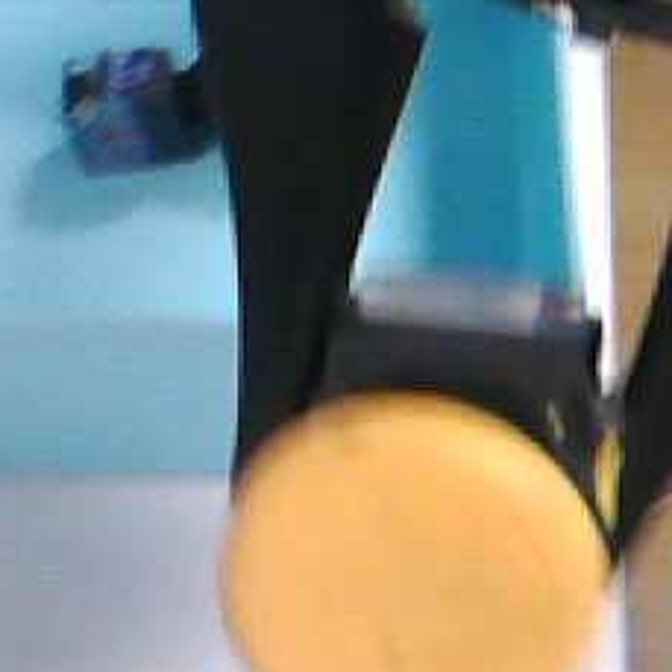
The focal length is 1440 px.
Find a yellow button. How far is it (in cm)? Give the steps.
Position in the image: (415, 564)
Endpoints: (224, 569), (608, 569)
Size in the image = 608 - 224 = 384 px
Real size ≈ 4.3 cm
Distance from the camera = focal length × real size / size in the image = 1440 × 4.3 / 384 = 16.1 cm
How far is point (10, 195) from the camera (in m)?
0.500
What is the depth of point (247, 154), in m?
0.176
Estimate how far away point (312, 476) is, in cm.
15.5
